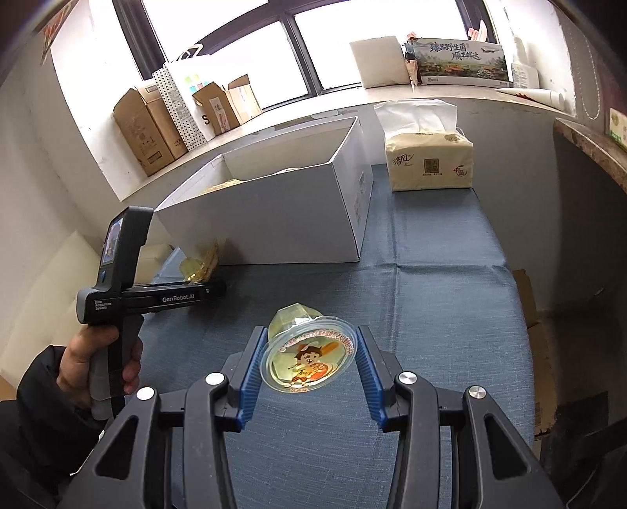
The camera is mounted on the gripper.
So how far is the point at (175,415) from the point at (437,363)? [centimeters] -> 18.0
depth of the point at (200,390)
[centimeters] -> 6.8
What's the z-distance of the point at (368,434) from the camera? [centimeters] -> 14.4
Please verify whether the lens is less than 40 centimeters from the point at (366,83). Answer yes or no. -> no
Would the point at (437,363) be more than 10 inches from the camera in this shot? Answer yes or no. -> no
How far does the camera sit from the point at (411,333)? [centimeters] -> 18.9
